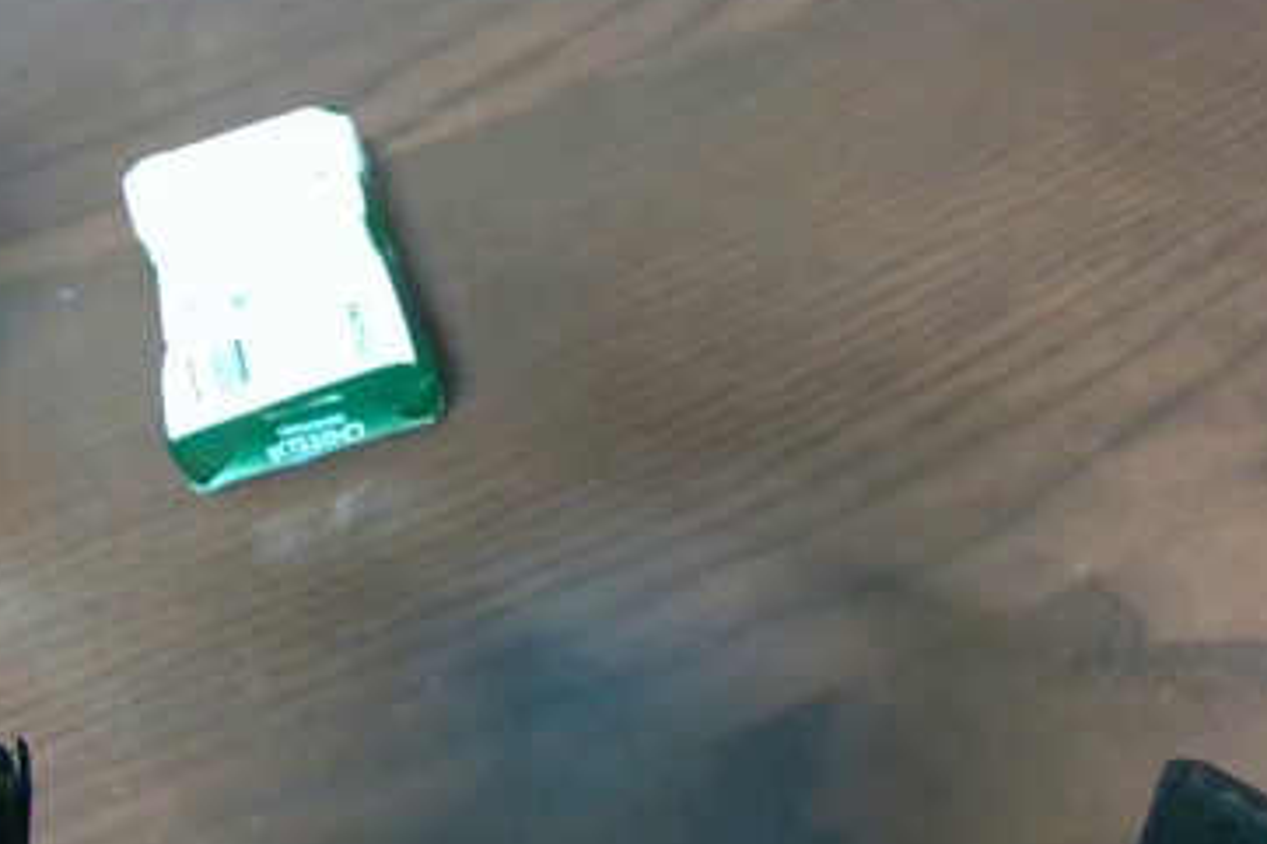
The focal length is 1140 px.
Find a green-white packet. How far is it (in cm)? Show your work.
Location: (295, 369)
Edges: (162, 329), (393, 258)
Size in pixels = √((393 − 162)² + (329 − 258)²) = 242 px
Actual size ≈ 5.2 cm
Depth = focal length × actual size ÷ size in pixels = 1140 × 5.2 ÷ 242 = 24.5 cm
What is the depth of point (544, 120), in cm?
30.7
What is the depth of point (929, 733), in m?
0.202
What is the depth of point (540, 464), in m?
0.245
